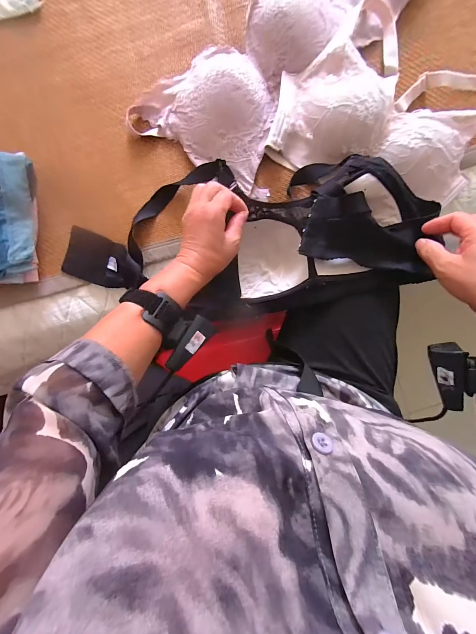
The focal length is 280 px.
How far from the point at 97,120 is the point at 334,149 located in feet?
1.152

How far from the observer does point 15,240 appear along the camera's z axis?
39.1 centimetres

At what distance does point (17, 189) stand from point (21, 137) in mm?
111

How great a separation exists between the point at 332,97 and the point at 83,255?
1.382 ft

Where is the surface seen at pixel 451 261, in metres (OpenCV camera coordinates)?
(0.217, -0.056, 0.289)

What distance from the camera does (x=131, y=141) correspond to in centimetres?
42.3

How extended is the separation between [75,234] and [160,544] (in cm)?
43.2

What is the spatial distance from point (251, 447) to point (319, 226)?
28.7cm

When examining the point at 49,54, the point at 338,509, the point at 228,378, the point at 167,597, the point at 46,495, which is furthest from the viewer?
the point at 49,54

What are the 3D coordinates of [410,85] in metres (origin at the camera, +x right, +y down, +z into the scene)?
(0.255, -0.343, 0.421)

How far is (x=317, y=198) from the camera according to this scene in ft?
1.128

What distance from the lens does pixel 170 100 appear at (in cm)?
41.1

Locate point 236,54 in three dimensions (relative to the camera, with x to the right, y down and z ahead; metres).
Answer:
(-0.002, -0.368, 0.398)

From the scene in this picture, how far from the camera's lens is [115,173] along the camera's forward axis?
1.394 feet

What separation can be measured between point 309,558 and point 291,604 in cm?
1.8

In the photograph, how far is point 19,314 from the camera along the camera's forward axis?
43.6 cm

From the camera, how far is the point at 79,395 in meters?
0.226

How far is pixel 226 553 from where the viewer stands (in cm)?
12.0

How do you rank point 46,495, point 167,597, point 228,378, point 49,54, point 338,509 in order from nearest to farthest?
point 167,597
point 338,509
point 46,495
point 228,378
point 49,54

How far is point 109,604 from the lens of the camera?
10.8cm

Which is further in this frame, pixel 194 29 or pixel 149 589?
pixel 194 29

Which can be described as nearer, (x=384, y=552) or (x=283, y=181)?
(x=384, y=552)

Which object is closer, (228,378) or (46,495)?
(46,495)
